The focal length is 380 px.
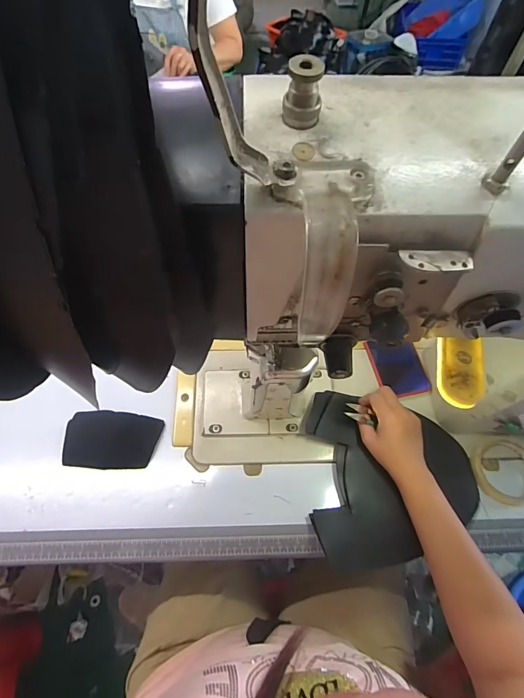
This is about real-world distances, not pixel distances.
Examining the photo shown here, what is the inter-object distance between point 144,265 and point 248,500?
17.02 inches

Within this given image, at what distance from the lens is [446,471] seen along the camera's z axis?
0.529 metres

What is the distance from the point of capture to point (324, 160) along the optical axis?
0.618ft

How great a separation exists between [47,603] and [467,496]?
114.9 cm

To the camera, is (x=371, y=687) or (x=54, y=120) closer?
(x=54, y=120)

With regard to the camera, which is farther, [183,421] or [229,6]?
[229,6]

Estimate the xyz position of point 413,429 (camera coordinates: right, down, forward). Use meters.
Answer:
(0.202, 0.107, 0.503)

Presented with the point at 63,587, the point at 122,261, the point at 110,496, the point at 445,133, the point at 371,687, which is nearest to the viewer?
the point at 122,261

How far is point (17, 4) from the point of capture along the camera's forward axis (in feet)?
0.288

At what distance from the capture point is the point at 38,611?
1.033 m

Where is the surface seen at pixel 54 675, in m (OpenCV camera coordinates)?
(-0.535, 0.842, 0.974)

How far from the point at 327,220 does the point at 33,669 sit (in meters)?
1.355

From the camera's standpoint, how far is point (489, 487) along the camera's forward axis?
1.708 feet

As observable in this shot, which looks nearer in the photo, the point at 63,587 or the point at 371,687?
the point at 371,687

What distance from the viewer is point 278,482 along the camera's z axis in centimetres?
53.0

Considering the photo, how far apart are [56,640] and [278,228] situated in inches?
51.21

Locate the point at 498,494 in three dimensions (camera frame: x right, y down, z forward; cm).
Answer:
(32.3, 19.9, 51.7)

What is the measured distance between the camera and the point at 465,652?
1.305 ft

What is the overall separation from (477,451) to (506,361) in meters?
0.186

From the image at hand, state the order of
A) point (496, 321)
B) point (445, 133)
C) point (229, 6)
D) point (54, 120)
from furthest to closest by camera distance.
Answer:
point (229, 6)
point (496, 321)
point (445, 133)
point (54, 120)

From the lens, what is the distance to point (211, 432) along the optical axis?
1.812ft

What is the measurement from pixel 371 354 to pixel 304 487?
235 millimetres

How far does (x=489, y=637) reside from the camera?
38.1 centimetres
